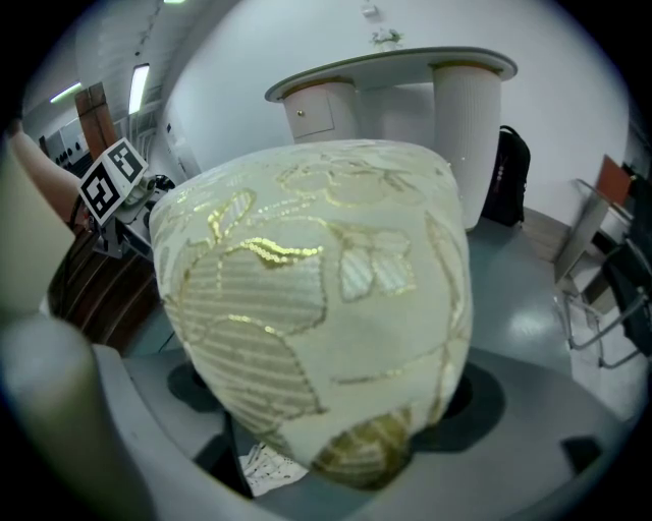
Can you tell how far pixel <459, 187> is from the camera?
52.7 centimetres.
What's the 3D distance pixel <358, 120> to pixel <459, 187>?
62.2 centimetres.
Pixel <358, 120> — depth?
65.2 centimetres.
